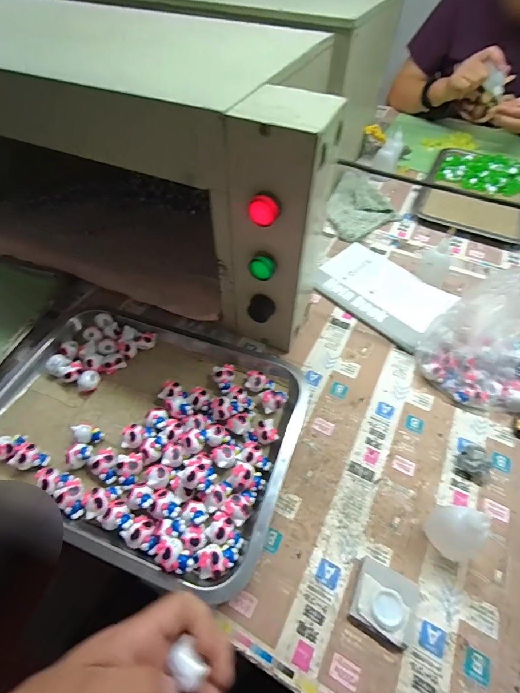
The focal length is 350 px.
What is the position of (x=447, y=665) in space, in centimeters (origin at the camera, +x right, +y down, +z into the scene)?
(15.3, 26.1, 29.7)

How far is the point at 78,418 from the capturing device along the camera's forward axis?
0.418 meters

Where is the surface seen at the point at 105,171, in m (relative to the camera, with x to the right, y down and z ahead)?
(-0.288, -0.327, 0.652)

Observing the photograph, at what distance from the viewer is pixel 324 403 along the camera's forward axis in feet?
1.421

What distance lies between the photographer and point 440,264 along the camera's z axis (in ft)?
1.735

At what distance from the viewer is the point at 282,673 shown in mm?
290

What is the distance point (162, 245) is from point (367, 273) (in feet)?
1.316

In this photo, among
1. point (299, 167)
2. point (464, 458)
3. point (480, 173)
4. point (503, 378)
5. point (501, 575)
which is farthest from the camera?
point (480, 173)

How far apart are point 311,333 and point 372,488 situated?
211mm

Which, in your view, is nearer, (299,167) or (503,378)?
(299,167)

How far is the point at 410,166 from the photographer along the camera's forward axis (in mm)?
768

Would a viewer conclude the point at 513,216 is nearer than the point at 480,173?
Yes

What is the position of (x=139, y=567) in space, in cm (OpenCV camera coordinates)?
(-10.5, 19.3, 31.4)

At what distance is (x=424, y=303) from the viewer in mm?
518

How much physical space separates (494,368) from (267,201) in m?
0.345

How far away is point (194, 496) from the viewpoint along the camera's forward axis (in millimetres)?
351

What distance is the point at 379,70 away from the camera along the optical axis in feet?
2.292

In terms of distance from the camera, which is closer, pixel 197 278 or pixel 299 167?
pixel 299 167

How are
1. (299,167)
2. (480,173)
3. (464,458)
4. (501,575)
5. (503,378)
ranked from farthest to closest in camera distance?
(480,173) → (503,378) → (464,458) → (501,575) → (299,167)

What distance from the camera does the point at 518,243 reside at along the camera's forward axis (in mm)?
611

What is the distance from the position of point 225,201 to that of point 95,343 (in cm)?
25.6

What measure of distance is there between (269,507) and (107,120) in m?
0.412

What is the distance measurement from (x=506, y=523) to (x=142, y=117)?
1.748 ft
